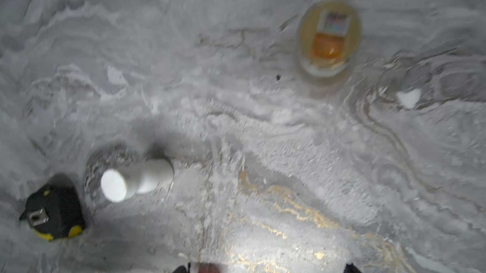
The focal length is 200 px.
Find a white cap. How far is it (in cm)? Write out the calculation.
Position in the image: (114, 184)
Edge pixels: (113, 169), (114, 202)
Size in the image = √((114 − 113)² + (202 − 169)²) = 33 px
Actual size ≈ 3.2 cm
Depth = focal length × actual size ÷ size in the image = 200 × 3.2 ÷ 33 = 19.4 cm
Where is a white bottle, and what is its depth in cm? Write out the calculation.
Position in the image: (148, 176)
Edge pixels: (134, 165), (140, 193)
Size in the image = √((140 − 134)² + (193 − 165)²) = 29 px
Actual size ≈ 3.0 cm
Depth = focal length × actual size ÷ size in the image = 200 × 3.0 ÷ 29 = 20.7 cm
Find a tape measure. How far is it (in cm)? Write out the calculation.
Position in the image: (53, 216)
Edge pixels: (43, 186), (56, 238)
Size in the image = √((56 − 43)² + (238 − 186)²) = 54 px
Actual size ≈ 7.4 cm
Depth = focal length × actual size ÷ size in the image = 200 × 7.4 ÷ 54 = 27.4 cm
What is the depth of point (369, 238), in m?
0.227
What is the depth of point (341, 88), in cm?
21.4
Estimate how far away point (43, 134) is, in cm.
31.1
